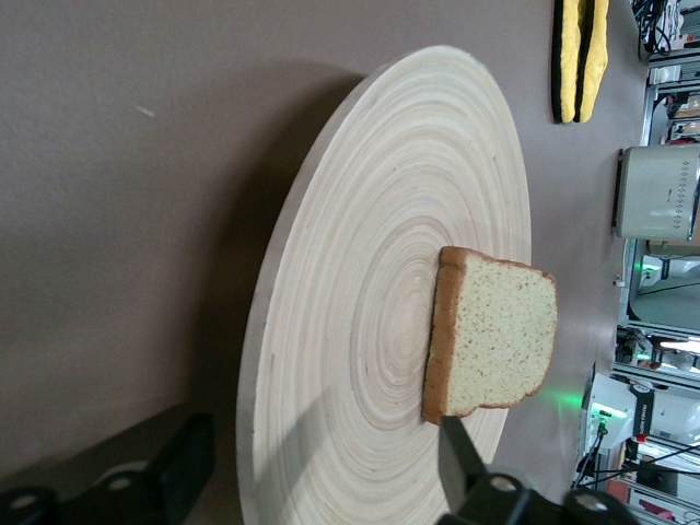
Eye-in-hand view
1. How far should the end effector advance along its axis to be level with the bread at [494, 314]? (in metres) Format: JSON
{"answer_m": 0.137}
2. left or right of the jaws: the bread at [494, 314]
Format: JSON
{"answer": "right"}
